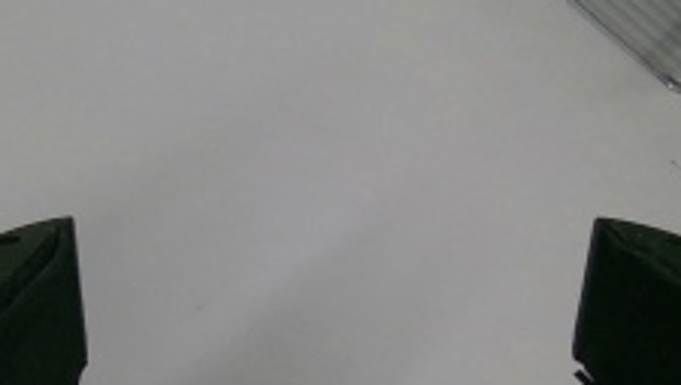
> Point (497, 174) is further than point (522, 365) by how much?
1: 2.0 cm
2: 3.8 cm
3: 7.3 cm
4: 1.1 cm
2: 3.8 cm
> Point (331, 19) is further than point (25, 383) by how much?
1: 18.7 cm
2: 33.9 cm
1: 18.7 cm
> Looking at this photo, what's the depth of point (528, 177)?
1: 46.6 cm
2: 13.8 cm
3: 25.3 cm
4: 85.5 cm
3: 25.3 cm
> What's the depth to point (567, 244)?
1: 12.8 cm
2: 24.3 cm
2: 24.3 cm
> Depth reading at point (464, 268)?
1: 22.3 cm
2: 10.2 cm
3: 2.1 cm
4: 4.6 cm
1: 22.3 cm
> How distant is point (25, 383) from point (331, 19)?
1: 21.0 cm
2: 41.3 cm
1: 21.0 cm
